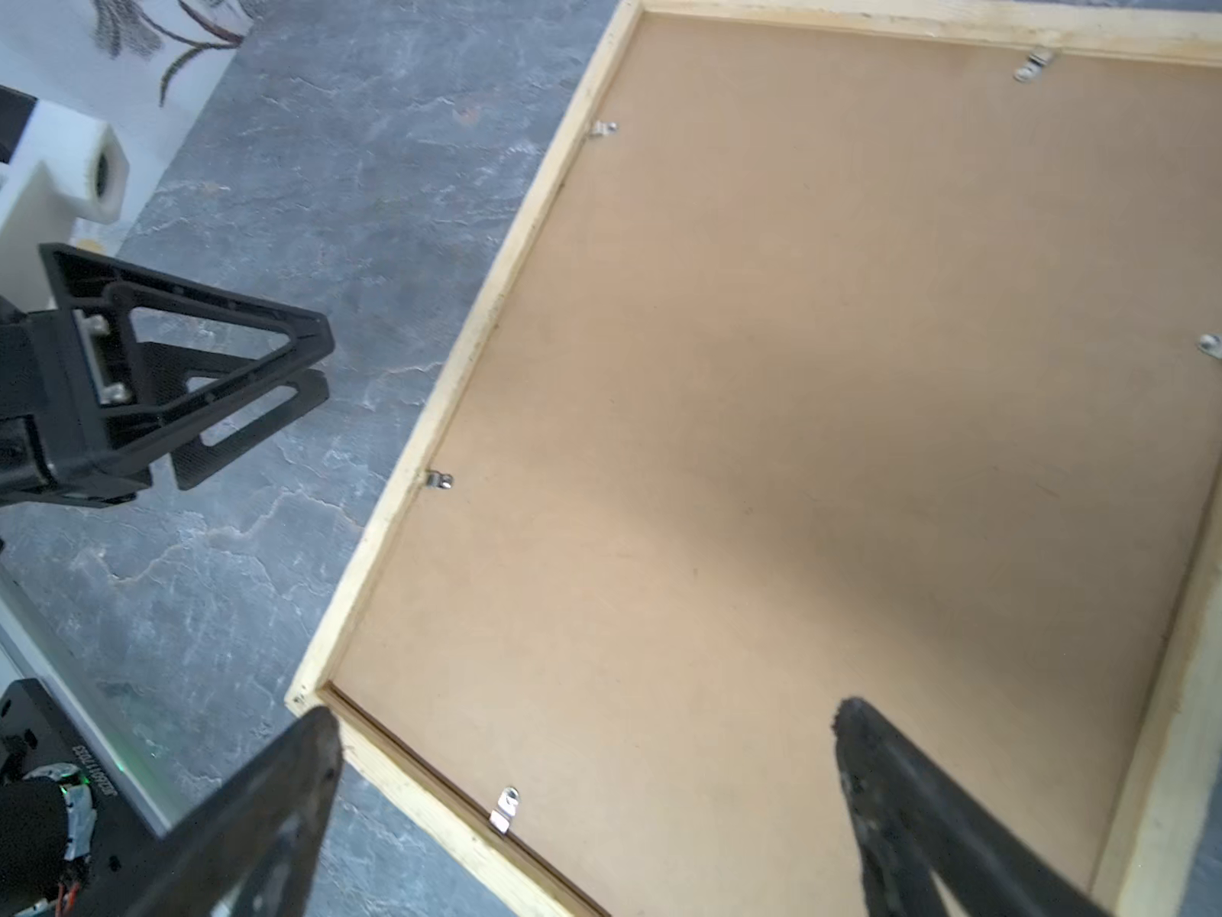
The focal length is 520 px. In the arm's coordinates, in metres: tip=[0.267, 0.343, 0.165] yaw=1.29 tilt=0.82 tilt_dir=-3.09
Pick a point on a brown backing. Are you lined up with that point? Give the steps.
Brown backing: at (833, 444)
Where the gripper would land if lowered straight down: (696, 662)
Error right in the picture ≈ 0.068 m
Error up in the picture ≈ 0.087 m
Picture right, in the arm's axes = (cos(yaw), sin(yaw)) = (cos(1.29), sin(1.29)) = (0.277, 0.961)
Picture up, in the arm's axes = (-sin(yaw), cos(yaw)) = (-0.961, 0.277)
Move = error right × picture right + error up × picture up = 0.068 × (0.277, 0.961) + 0.087 × (-0.961, 0.277) = (-0.065, 0.089) m
New position = tip + move = (0.267, 0.343) + (-0.065, 0.089) = (0.202, 0.432) m
Length of the move = √((-0.065)² + 0.089²) = 0.110 m
Lined up (within 0.02 m)? 0.110 ≥ 0.02, so no
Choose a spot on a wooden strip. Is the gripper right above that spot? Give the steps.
Wooden strip: at (405, 482)
Where the gripper would land if lowered straight down: (696, 662)
Error right in the picture ≈ -0.160 m
Error up in the picture ≈ 0.088 m
Picture right, in the arm's axes = (cos(yaw), sin(yaw)) = (cos(1.29), sin(1.29)) = (0.277, 0.961)
Picture up, in the arm's axes = (-sin(yaw), cos(yaw)) = (-0.961, 0.277)
Move = error right × picture right + error up × picture up = -0.160 × (0.277, 0.961) + 0.088 × (-0.961, 0.277) = (-0.129, -0.129) m
New position = tip + move = (0.267, 0.343) + (-0.129, -0.129) = (0.138, 0.214) m
Length of the move = √((-0.129)² + (-0.129)²) = 0.182 m
Lined up (within 0.02 m)? 0.182 ≥ 0.02, so no
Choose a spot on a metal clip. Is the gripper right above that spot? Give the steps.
Metal clip: at (507, 804)
Where the gripper would land if lowered straight down: (696, 662)
Error right in the picture ≈ -0.092 m
Error up in the picture ≈ -0.061 m
Picture right, in the arm's axes = (cos(yaw), sin(yaw)) = (cos(1.29), sin(1.29)) = (0.277, 0.961)
Picture up, in the arm's axes = (-sin(yaw), cos(yaw)) = (-0.961, 0.277)
Move = error right × picture right + error up × picture up = -0.092 × (0.277, 0.961) + (-0.061) × (-0.961, 0.277) = (0.033, -0.105) m
New position = tip + move = (0.267, 0.343) + (0.033, -0.105) = (0.300, 0.238) m
Length of the move = √(0.033² + (-0.105)²) = 0.110 m
Lined up (within 0.02 m)? 0.110 ≥ 0.02, so no
